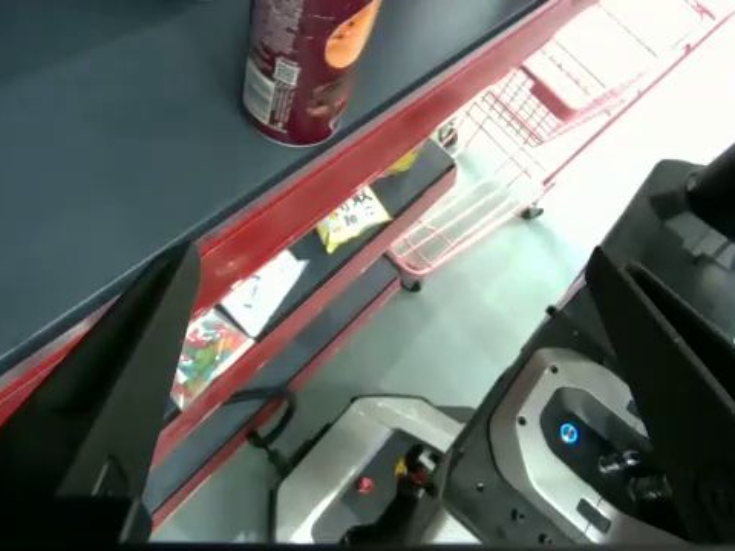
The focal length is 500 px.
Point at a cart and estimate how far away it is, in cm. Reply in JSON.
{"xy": [513, 169], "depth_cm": 157.5}
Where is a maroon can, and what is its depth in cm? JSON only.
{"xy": [307, 69], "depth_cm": 26.4}
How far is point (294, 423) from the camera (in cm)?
111.9
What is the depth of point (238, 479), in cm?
104.2
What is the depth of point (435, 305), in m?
1.404
